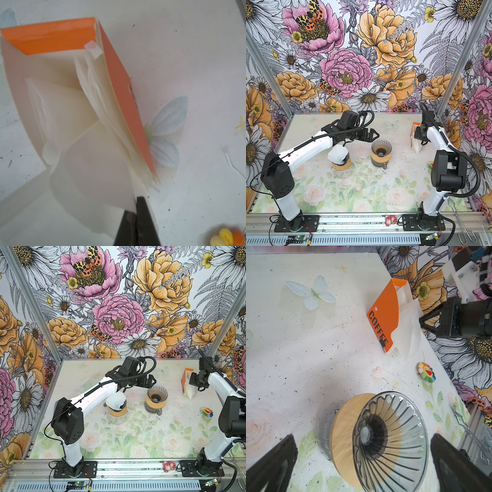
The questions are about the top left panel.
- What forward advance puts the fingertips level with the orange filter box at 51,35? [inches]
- 1.3 in
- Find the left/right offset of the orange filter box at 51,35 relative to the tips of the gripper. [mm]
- 44 mm to the left
